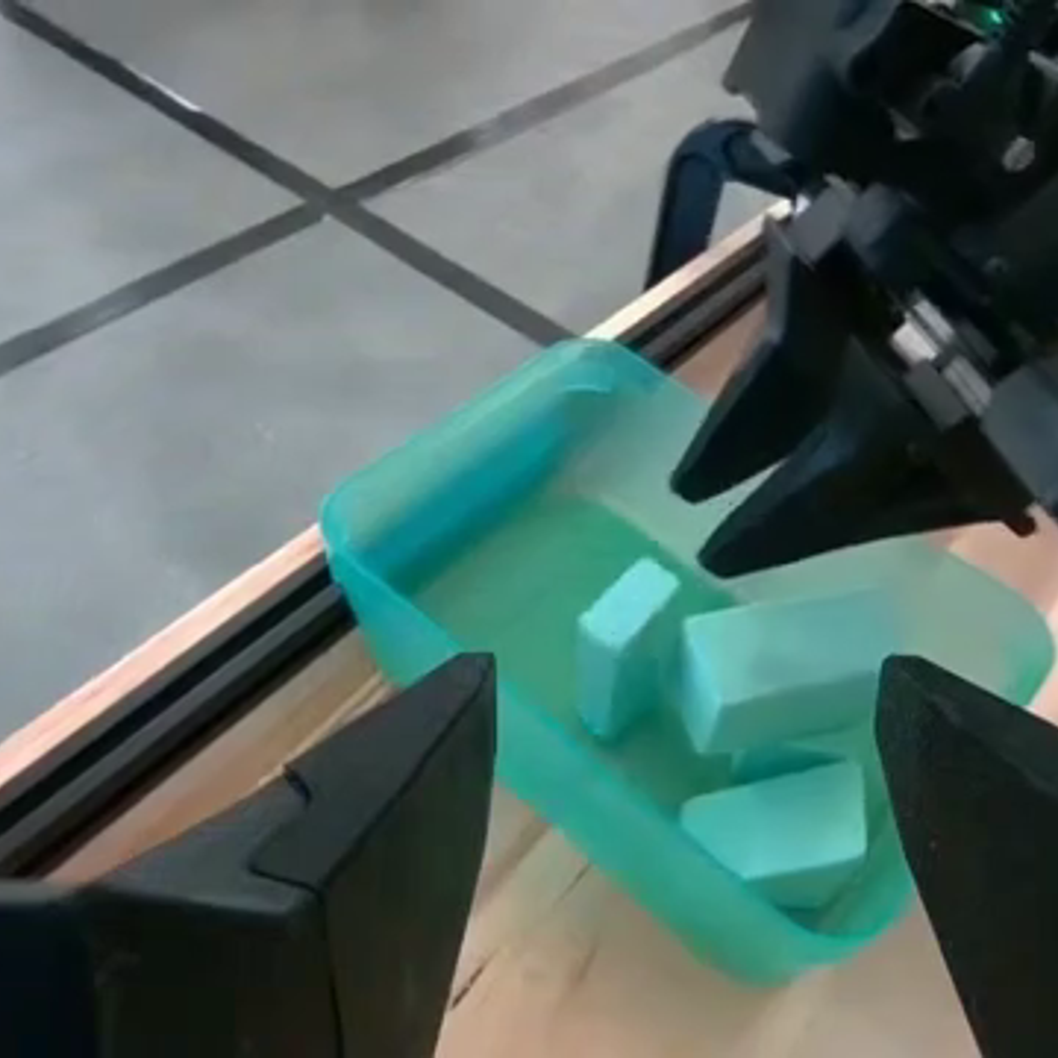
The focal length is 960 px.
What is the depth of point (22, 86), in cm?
213.1
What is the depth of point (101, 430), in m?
1.475
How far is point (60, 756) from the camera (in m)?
0.263
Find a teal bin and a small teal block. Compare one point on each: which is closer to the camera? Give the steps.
Teal bin: pixel (498, 518), depth: about 34.5 cm
Small teal block: pixel (777, 827), depth: about 26.2 cm
Compare the depths: 26.2 < 34.5
Answer: small teal block
